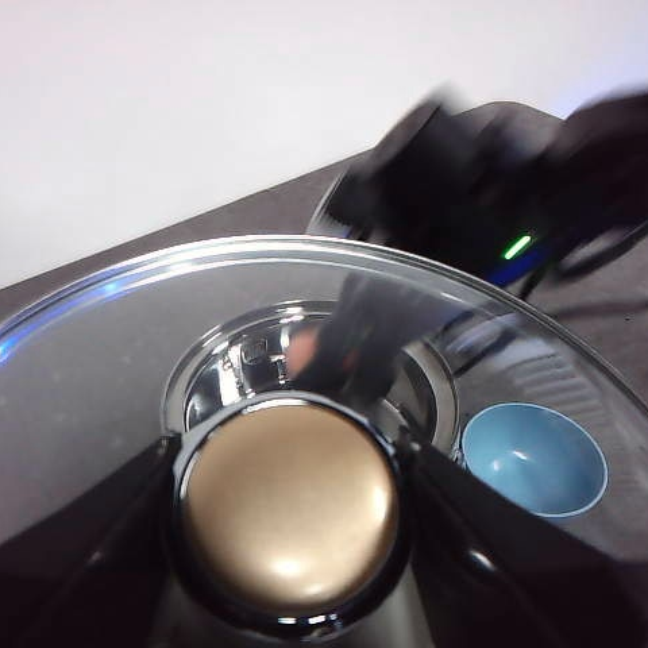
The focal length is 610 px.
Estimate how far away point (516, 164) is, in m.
0.307
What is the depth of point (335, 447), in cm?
11.0
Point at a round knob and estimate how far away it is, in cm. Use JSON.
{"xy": [292, 500], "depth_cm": 10.5}
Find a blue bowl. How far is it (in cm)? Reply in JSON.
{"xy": [531, 452], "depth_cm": 57.8}
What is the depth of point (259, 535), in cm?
10.2
